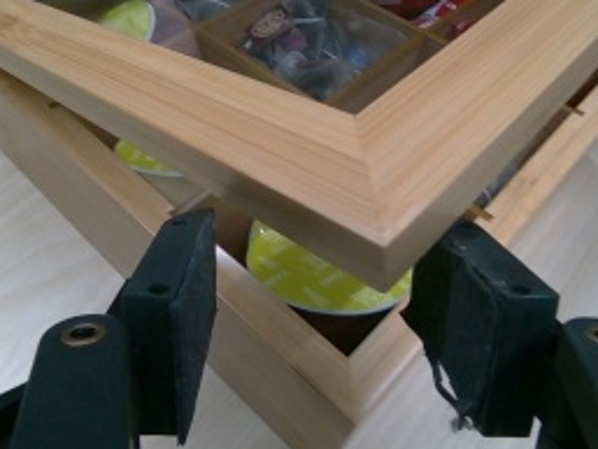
> Is the lid at <329, 145> nearer than 50 millimetres to the camera or not?
no
> Between the lid at <329, 145> and the point at <312, 319>, what's the distance, in mm? A rough figure will do. Digits only.
64
> If I'm looking through this camera, how far away is the point at <540, 63>, in mm? A rough figure will do. Digits only.
106
